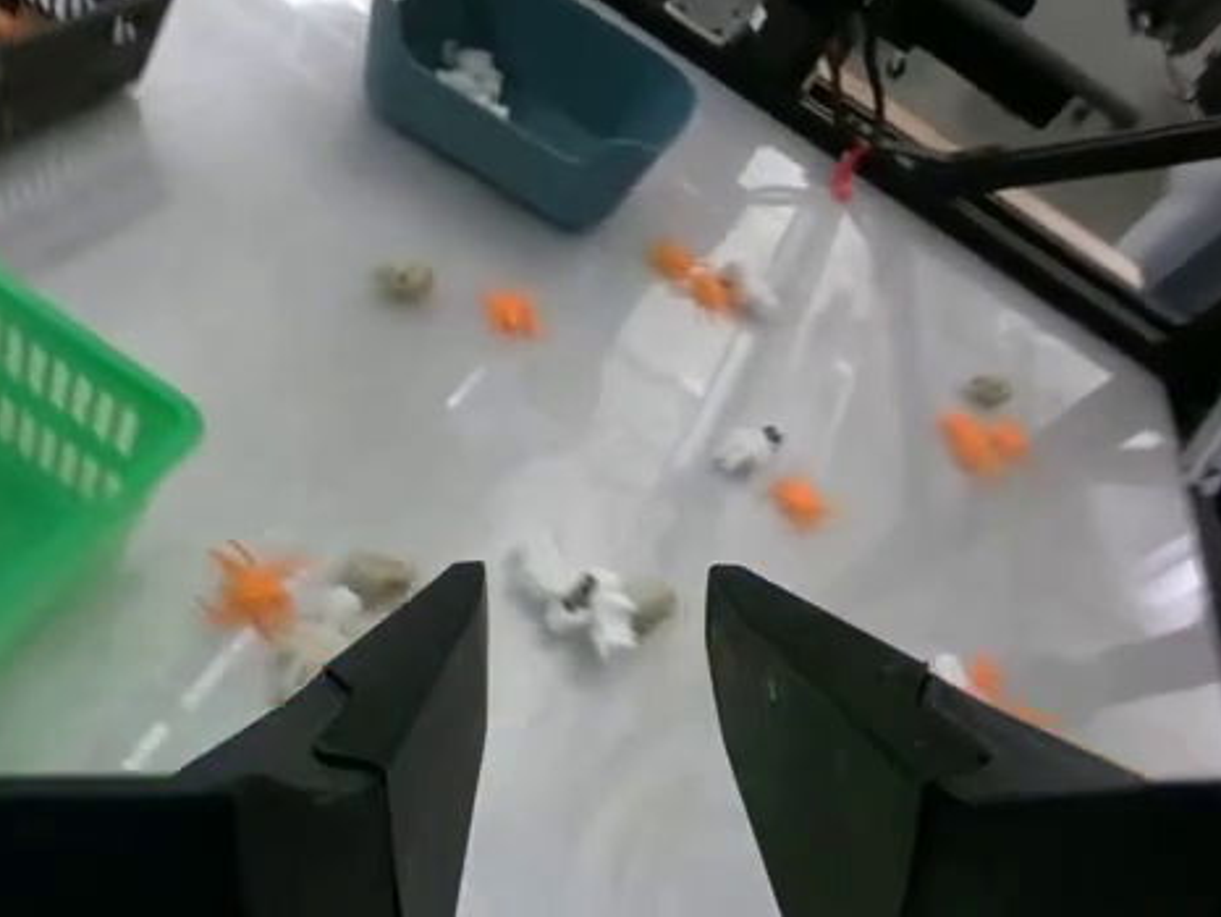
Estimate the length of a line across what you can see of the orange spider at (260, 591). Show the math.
True size ≈ 2.1 cm
Endpoints: (221, 581), (292, 600)
Apparent size = sqrt((292 - 221)^2 + (600 - 581)^2) = 73 px
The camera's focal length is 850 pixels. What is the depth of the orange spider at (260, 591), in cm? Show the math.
Distance = focal length * true size / apparent size = 850 * 2.1 / 73 = 24.5 cm
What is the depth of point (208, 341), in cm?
29.1
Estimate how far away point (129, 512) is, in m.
0.194
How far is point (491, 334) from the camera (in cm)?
34.9
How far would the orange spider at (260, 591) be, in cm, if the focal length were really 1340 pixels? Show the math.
Distance = focal length * true size / apparent size = 1340 * 2.1 / 73 = 38.5 cm
